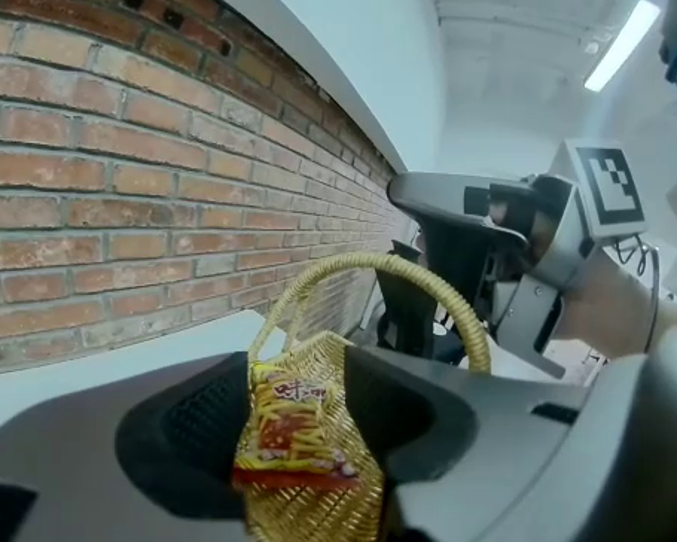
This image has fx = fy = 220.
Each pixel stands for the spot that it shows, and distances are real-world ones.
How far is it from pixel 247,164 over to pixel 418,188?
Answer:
approx. 43.2 centimeters
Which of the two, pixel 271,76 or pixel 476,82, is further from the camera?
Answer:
pixel 476,82
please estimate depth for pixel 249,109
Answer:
approx. 38.4 centimeters
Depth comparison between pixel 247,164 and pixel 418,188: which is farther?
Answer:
pixel 247,164
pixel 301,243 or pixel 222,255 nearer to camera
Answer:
pixel 222,255
